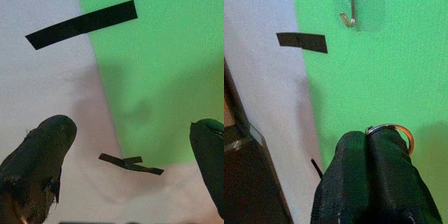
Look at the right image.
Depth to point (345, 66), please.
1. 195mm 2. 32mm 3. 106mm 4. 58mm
1
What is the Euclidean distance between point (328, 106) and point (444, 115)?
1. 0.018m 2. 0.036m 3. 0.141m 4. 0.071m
3
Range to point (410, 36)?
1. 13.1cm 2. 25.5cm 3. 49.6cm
1
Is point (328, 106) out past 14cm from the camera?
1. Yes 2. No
1
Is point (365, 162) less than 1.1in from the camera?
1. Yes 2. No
2
